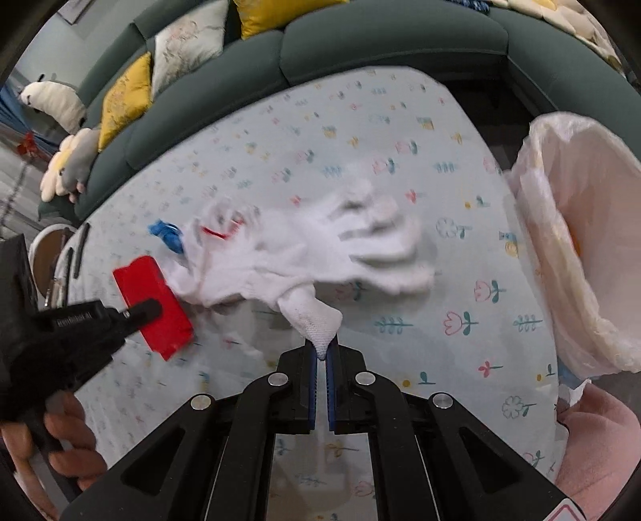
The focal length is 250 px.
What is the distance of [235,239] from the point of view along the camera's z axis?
0.203 metres

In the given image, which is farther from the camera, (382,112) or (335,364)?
(382,112)

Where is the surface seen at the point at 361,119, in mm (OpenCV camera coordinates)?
(40, -157, 223)

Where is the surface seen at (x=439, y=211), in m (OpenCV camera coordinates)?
(0.089, -0.044, 0.170)

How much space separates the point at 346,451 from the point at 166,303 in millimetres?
188

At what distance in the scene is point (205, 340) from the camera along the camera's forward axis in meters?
0.204

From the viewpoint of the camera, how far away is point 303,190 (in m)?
0.216

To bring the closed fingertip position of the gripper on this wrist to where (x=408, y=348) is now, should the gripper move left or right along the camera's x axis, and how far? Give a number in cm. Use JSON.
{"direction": "right", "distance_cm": 5.5}

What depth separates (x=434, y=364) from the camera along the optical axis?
14.2cm

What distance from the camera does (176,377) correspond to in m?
0.203

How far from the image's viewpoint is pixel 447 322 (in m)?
0.147

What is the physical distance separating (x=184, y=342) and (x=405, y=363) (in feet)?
0.607

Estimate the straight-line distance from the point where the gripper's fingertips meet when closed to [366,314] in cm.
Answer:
4.8

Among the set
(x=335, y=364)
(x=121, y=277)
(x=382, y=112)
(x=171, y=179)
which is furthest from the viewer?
(x=171, y=179)

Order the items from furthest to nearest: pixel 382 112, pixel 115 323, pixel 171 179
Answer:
pixel 171 179
pixel 382 112
pixel 115 323

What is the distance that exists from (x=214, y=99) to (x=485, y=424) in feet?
2.860

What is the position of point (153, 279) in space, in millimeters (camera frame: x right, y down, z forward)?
(-154, 9, 189)

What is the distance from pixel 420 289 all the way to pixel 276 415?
12.6 centimetres

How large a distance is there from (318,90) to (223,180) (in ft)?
0.561

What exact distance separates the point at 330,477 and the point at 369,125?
12.28 inches

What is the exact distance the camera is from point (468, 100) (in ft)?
2.235

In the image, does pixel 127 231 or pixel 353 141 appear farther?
pixel 127 231

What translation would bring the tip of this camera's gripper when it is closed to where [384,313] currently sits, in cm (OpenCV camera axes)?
(4.1, -0.7, 3.4)

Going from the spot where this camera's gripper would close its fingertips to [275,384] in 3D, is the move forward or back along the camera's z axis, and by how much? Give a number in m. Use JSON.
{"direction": "back", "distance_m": 0.057}

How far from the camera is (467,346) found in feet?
0.452

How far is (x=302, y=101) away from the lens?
0.868 ft
